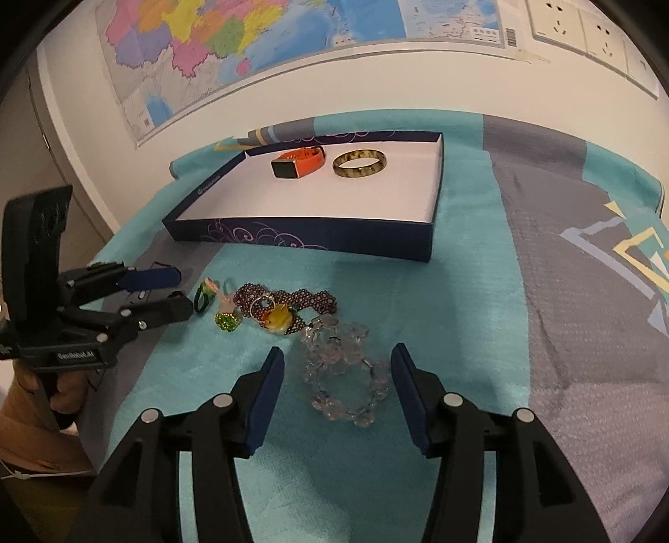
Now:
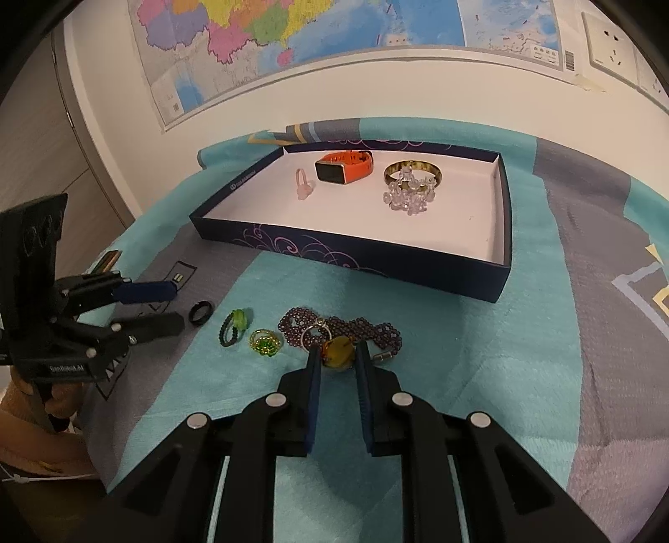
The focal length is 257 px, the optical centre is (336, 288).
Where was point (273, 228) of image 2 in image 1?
[231, 220]
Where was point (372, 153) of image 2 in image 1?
[323, 147]
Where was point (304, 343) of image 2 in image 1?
[253, 313]
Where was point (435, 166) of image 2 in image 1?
[380, 152]
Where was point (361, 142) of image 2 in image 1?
[313, 138]
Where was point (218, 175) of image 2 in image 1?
[188, 183]
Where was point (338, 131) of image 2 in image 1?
[294, 132]
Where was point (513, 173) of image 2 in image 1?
[457, 149]
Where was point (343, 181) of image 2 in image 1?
[296, 175]
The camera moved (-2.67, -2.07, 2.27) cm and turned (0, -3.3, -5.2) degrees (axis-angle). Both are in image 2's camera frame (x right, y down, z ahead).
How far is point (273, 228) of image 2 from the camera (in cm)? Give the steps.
Match in image 1: (231, 220)
Lens distortion: too large to triangulate
Depth ≈ 18.5 cm
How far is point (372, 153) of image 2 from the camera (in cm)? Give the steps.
Match in image 1: (323, 147)
Lens distortion: too large to triangulate
Depth ≈ 28.2 cm
